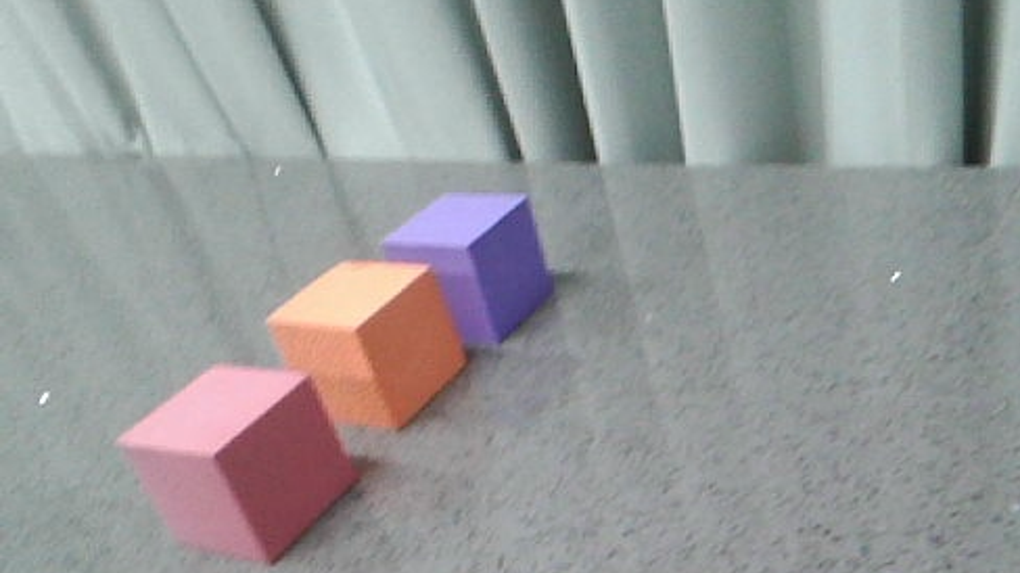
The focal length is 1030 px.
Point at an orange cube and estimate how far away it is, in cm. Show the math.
Location: (368, 329)
Opposite edges: (325, 274), (425, 403)
Span in the image = √((425 - 325)² + (403 - 274)²) = 163 px
Actual span ≈ 8.4 cm
Distance = focal length · actual span / span in the image = 1030 · 8.4 / 163 = 53.1 cm
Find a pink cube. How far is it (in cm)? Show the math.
Location: (239, 459)
Opposite edges: (166, 521), (321, 403)
Span in the image = √((321 - 166)² + (521 - 403)²) = 195 px
Actual span ≈ 8.6 cm
Distance = focal length · actual span / span in the image = 1030 · 8.6 / 195 = 45.4 cm
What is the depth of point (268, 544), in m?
0.44
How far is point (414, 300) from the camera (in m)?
0.51
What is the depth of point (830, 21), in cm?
63.3
